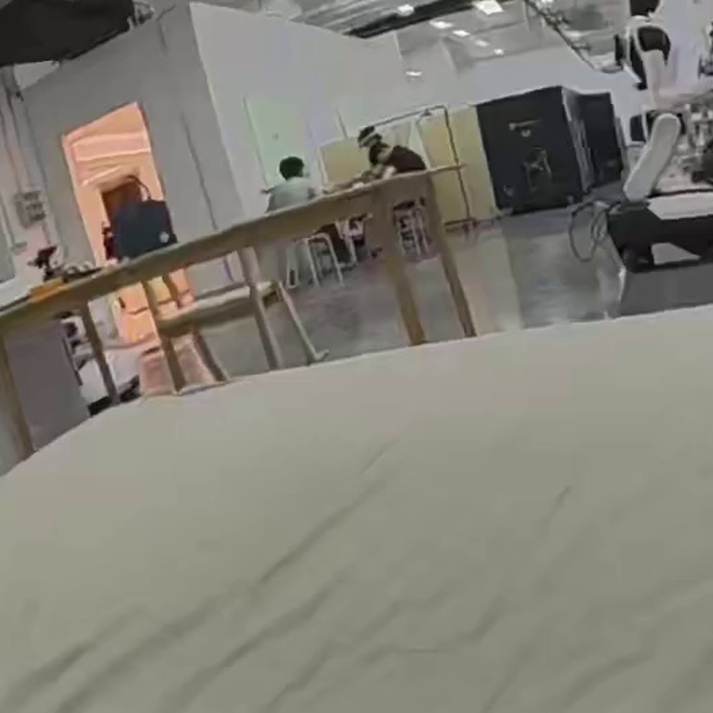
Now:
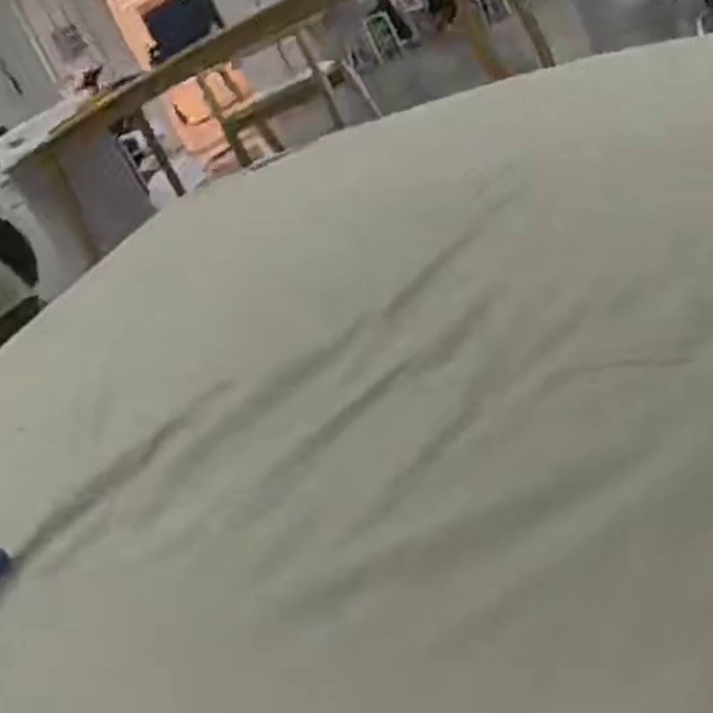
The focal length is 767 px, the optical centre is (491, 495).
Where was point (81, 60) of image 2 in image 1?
[38, 231]
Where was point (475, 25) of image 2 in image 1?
[402, 264]
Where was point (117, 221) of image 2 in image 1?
[47, 409]
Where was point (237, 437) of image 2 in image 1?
[134, 667]
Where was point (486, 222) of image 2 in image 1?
[355, 505]
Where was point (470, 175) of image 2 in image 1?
[354, 452]
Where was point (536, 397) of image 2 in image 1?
[357, 670]
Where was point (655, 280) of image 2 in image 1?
[466, 581]
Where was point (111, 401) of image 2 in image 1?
[32, 610]
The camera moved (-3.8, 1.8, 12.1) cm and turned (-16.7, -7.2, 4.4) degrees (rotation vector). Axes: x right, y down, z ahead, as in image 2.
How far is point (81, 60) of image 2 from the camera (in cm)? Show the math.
In image 1: (38, 231)
Lens distortion: too large to triangulate
Estimated depth ≈ 627.9 cm
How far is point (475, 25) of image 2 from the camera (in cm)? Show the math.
In image 1: (402, 264)
Lens distortion: too large to triangulate
Estimated depth ≈ 165.9 cm
